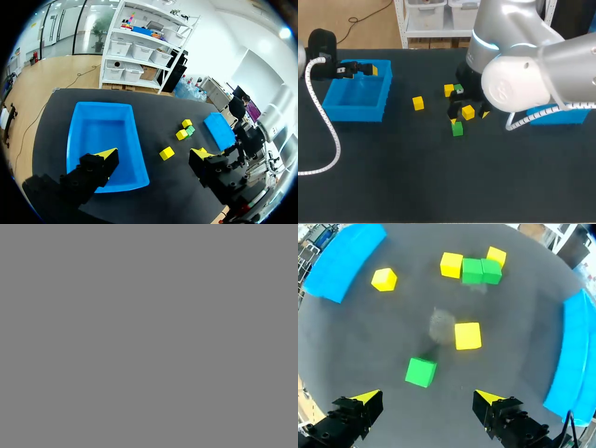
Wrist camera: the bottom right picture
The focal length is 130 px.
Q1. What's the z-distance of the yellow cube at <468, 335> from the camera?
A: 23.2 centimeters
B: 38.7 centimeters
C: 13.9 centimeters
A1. C

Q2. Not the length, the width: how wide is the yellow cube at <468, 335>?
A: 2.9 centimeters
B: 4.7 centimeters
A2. A

